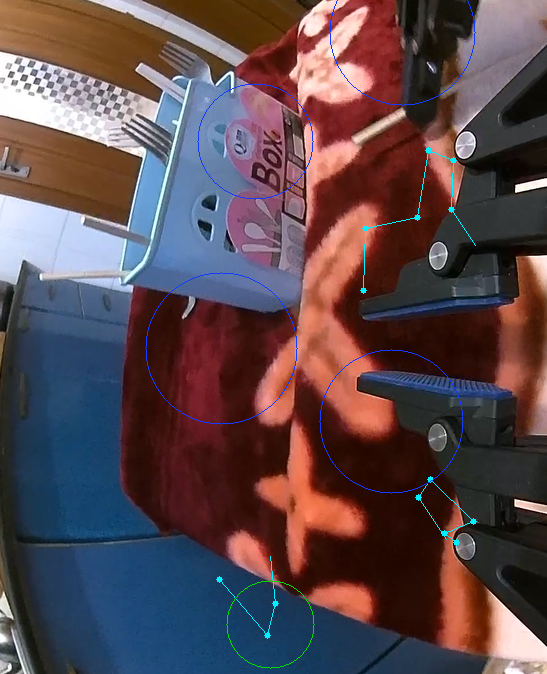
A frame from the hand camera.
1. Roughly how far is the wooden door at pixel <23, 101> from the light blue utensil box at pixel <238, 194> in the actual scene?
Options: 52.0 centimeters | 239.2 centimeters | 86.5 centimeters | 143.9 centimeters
143.9 centimeters
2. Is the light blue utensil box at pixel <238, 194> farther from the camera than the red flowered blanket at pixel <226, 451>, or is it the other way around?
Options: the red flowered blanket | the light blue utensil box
the red flowered blanket
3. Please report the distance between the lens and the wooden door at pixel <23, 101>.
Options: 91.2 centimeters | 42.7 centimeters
91.2 centimeters
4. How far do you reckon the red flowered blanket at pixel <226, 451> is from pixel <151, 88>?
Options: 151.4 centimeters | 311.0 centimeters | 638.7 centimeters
151.4 centimeters
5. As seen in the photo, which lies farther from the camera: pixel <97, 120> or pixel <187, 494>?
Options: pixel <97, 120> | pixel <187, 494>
pixel <97, 120>
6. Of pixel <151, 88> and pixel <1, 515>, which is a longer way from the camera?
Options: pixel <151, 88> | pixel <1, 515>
pixel <151, 88>
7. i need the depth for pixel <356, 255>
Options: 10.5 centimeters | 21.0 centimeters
21.0 centimeters
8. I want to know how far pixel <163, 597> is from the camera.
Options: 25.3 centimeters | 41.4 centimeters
41.4 centimeters
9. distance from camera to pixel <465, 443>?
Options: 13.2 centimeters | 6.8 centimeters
6.8 centimeters
